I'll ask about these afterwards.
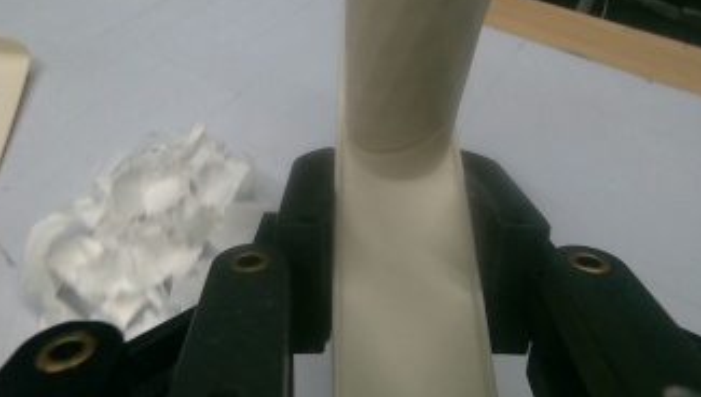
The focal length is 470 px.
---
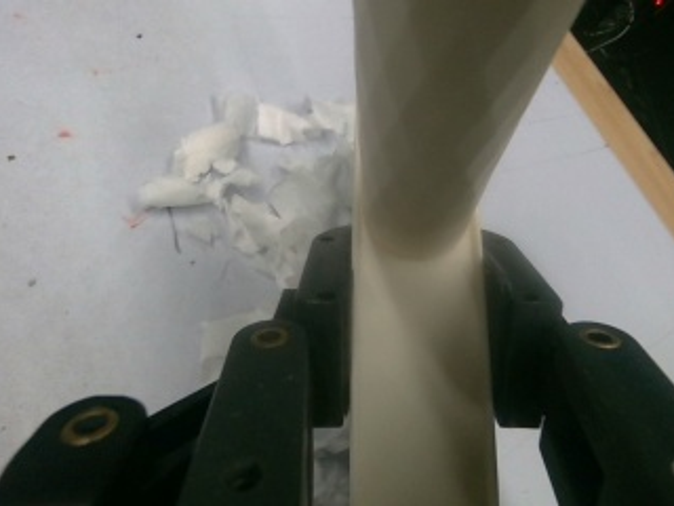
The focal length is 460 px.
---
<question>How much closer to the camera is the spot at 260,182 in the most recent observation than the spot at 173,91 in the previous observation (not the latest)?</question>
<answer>7.4 centimeters</answer>
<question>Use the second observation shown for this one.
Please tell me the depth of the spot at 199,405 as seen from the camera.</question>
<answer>about 7.2 centimeters</answer>
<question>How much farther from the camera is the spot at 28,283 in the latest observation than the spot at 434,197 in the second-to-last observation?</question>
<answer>5.9 centimeters</answer>
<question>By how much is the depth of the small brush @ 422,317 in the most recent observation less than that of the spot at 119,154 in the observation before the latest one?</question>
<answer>15.2 centimeters</answer>
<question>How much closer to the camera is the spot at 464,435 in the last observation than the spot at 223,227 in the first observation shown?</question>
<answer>11.9 centimeters</answer>
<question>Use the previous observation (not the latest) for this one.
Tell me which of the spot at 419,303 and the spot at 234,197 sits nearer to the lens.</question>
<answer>the spot at 419,303</answer>
